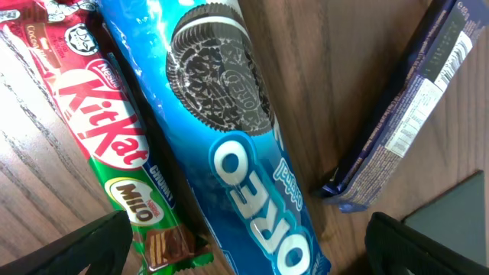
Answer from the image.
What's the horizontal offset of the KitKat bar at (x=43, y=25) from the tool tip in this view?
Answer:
Left 6.4 cm
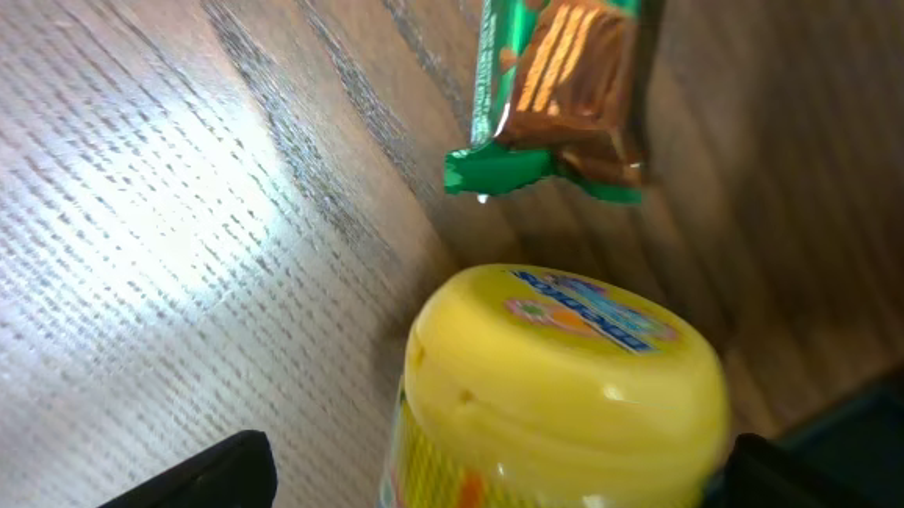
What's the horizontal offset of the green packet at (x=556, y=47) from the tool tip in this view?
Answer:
Right 1.1 cm
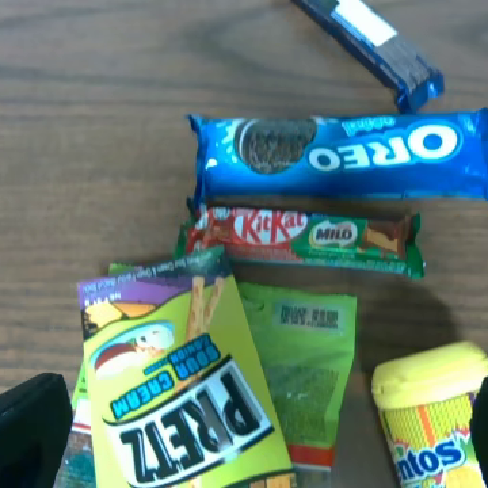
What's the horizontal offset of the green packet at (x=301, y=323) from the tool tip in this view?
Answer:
Right 1.9 cm
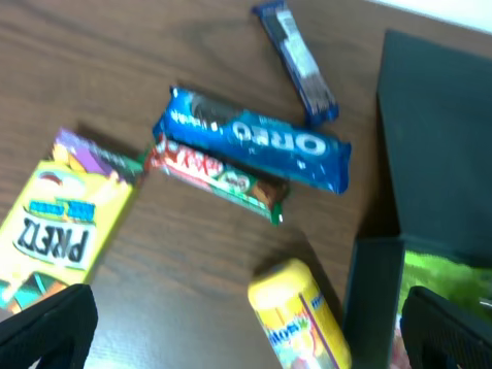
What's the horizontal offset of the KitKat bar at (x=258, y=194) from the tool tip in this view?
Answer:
Right 1.1 cm
